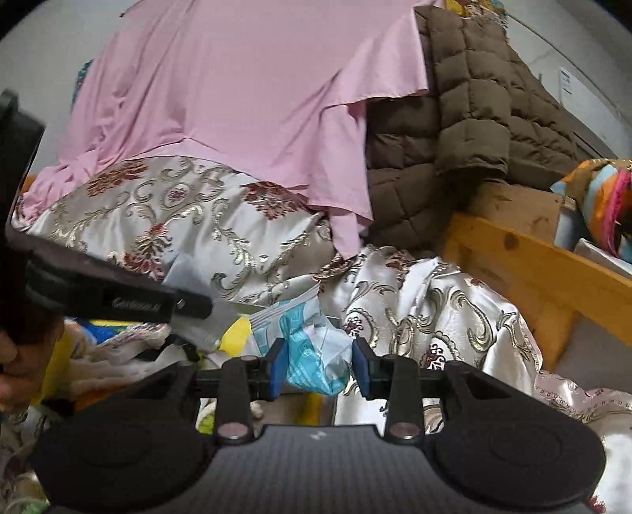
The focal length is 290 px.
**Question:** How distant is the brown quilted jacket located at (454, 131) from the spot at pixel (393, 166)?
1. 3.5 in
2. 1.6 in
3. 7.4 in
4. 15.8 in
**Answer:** 3. 7.4 in

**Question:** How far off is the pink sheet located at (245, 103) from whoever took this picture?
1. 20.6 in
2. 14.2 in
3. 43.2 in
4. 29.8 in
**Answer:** 4. 29.8 in

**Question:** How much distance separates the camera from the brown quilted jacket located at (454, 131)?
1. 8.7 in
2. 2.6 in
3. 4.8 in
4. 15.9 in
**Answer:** 4. 15.9 in

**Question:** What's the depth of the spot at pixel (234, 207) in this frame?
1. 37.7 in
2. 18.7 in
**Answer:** 2. 18.7 in

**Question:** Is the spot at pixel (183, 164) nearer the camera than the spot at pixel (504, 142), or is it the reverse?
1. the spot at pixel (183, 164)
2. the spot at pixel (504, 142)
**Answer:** 2. the spot at pixel (504, 142)

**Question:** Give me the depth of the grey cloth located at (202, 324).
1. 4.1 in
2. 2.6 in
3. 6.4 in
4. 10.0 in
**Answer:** 3. 6.4 in

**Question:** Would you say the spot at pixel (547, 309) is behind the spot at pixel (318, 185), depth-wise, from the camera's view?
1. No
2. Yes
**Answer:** 1. No

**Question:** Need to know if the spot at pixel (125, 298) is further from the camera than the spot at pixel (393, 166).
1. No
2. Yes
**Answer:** 1. No

